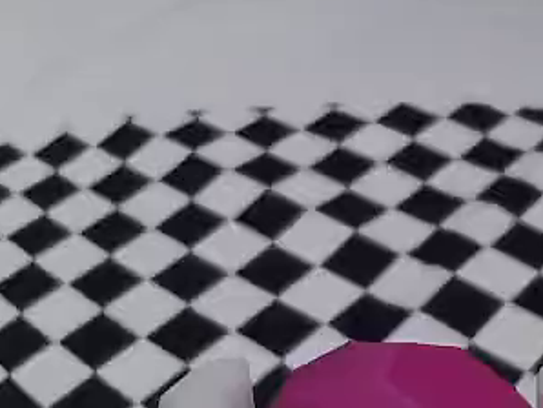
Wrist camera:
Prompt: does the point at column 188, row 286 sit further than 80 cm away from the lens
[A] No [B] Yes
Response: A

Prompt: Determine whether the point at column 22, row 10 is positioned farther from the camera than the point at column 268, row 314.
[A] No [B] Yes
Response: B

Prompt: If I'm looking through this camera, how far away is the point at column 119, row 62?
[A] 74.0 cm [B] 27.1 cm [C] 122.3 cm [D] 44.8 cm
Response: D

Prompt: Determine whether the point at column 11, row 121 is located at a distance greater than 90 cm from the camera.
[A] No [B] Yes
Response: A

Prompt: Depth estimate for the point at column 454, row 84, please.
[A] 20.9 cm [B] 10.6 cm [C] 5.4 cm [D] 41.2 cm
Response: D

